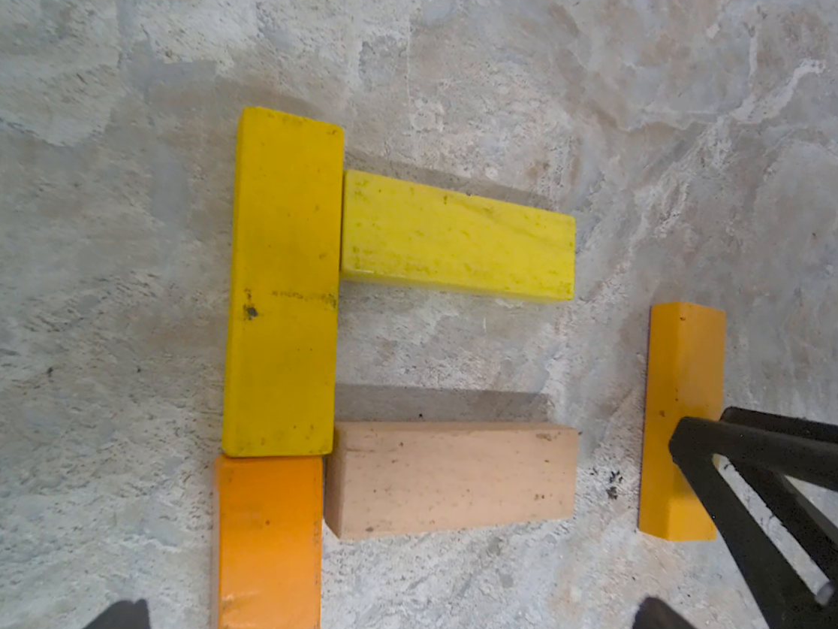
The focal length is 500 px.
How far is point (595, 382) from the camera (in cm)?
19.8
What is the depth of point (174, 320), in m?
0.14
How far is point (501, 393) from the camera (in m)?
0.18
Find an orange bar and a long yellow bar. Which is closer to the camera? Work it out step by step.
Orange bar: at (270, 491), depth ≈ 13.6 cm
Long yellow bar: at (686, 328), depth ≈ 20.0 cm
Depths: 13.6 < 20.0
Closer to the camera: orange bar
